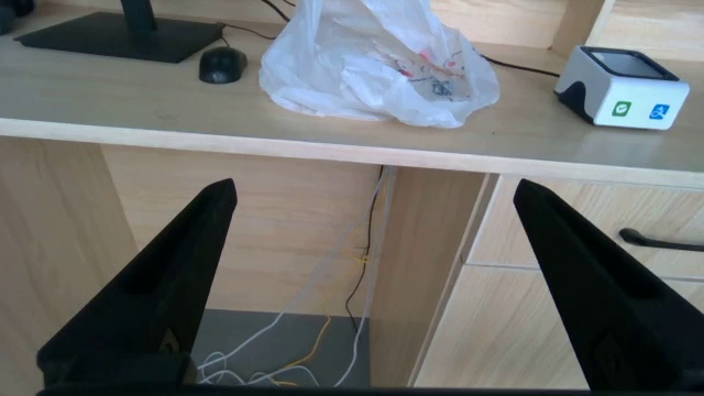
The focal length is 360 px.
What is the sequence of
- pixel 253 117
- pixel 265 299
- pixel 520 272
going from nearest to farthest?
pixel 253 117, pixel 520 272, pixel 265 299

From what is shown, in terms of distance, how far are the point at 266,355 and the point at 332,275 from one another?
1.007 ft

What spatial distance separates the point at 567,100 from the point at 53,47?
27.12 inches

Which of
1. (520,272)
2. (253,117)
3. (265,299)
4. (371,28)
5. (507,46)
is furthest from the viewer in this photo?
(265,299)

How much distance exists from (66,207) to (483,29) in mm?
941

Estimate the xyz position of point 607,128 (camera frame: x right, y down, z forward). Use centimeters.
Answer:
(31.2, -9.4, 40.9)

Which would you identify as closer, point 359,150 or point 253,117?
point 359,150

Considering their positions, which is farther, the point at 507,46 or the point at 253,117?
the point at 507,46

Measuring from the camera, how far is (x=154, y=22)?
0.54m

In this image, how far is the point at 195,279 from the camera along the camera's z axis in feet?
0.30

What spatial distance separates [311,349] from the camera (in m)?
1.07

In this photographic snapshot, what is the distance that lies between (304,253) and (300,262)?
0.121ft

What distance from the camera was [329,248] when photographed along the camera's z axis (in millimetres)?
986

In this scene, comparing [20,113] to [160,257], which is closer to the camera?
[160,257]

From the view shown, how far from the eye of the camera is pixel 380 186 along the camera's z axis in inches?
33.05

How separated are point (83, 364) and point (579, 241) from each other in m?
0.12

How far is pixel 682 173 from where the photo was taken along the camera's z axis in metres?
0.34

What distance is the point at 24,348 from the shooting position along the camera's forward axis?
2.301 feet

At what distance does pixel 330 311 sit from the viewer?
3.771 ft

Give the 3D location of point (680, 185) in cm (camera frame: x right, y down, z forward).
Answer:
(33.2, -2.2, 33.9)

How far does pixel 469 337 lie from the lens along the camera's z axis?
50.2 cm

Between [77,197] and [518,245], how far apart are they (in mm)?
868

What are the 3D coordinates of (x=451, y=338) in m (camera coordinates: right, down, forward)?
(0.153, 0.188, 0.505)
